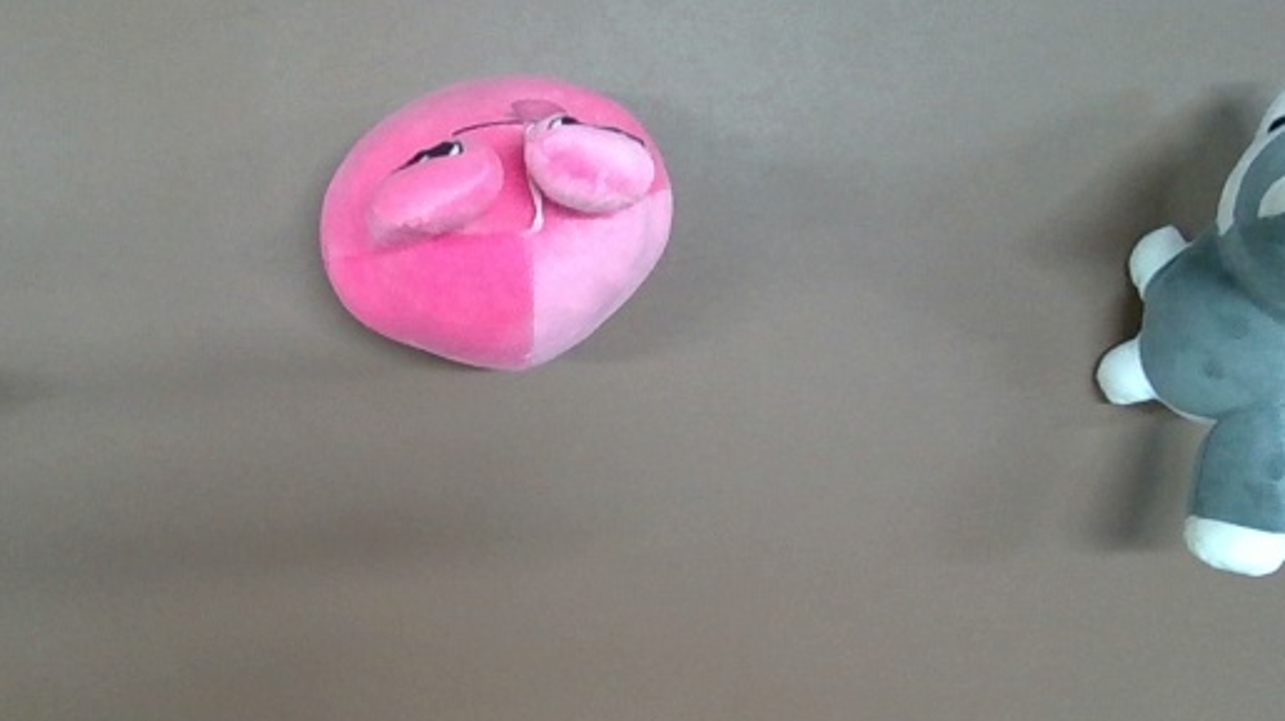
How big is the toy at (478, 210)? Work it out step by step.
Real size ≈ 17.0 cm
Edges: (340, 165), (651, 268)
Size in pixels = √((651 − 340)² + (268 − 165)²) = 328 px
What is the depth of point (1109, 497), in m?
0.655
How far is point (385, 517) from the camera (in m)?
0.648
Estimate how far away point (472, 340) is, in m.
0.502
